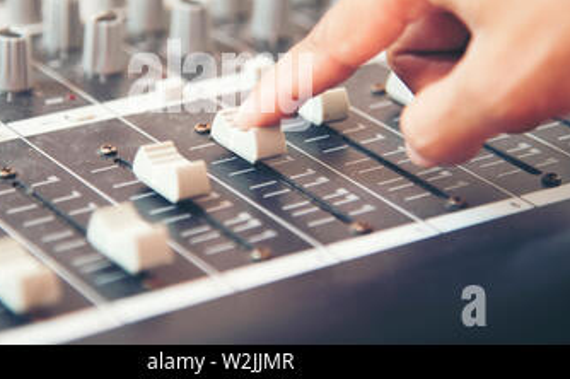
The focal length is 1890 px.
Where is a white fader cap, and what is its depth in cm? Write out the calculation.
Position in the image: (128, 238)
Endpoints: (91, 219), (171, 260)
Size in the image = √((171 − 91)² + (260 − 219)²) = 90 px
Actual size ≈ 1.8 cm
Distance from the camera = focal length × actual size / size in the image = 1890 × 1.8 / 90 = 37.8 cm
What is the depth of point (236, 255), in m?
0.395
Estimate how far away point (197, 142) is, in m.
0.446
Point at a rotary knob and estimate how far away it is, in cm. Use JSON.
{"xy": [270, 11], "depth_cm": 51.9}
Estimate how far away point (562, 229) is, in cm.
42.0
